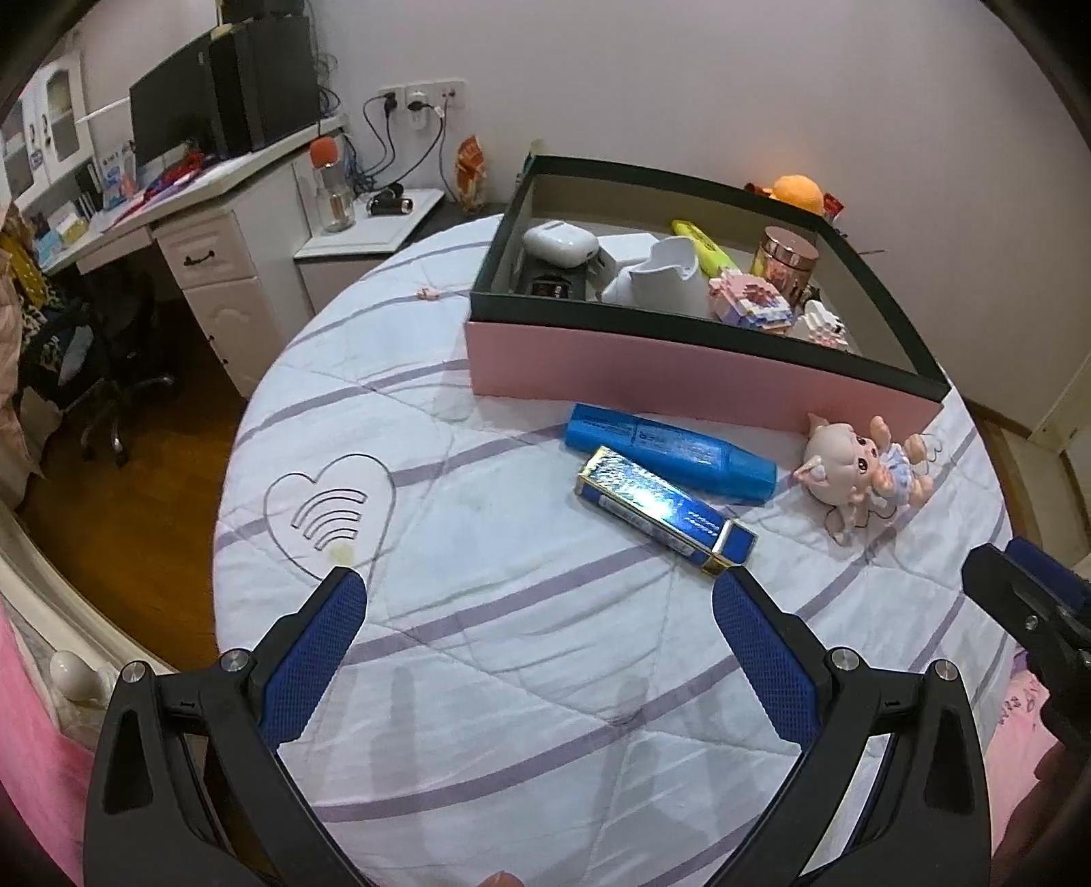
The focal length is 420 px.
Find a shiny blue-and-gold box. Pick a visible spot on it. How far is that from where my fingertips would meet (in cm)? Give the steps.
Where the fingertips would meet: at (534, 558), depth ~ 13.1 cm
Shiny blue-and-gold box: at (665, 512), depth ~ 16.0 cm
Ahead = object depth - fingertip depth = 16.0 - 13.1 = 2.9 cm
Right of the fingertips ~ 5.2 cm
Down from the fingertips ~ -0.9 cm
Distance = sqrt(ahead**2 + right**2 + down**2) = sqrt(2.9**2 + 5.2**2 + (-0.9)**2) = 6.0 cm
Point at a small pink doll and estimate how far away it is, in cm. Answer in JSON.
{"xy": [865, 471], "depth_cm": 15.5}
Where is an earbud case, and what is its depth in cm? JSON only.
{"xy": [560, 244], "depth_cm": 23.8}
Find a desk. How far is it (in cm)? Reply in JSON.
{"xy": [205, 226], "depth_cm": 60.1}
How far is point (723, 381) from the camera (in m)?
0.183
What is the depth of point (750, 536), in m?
0.154
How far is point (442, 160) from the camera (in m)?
0.972
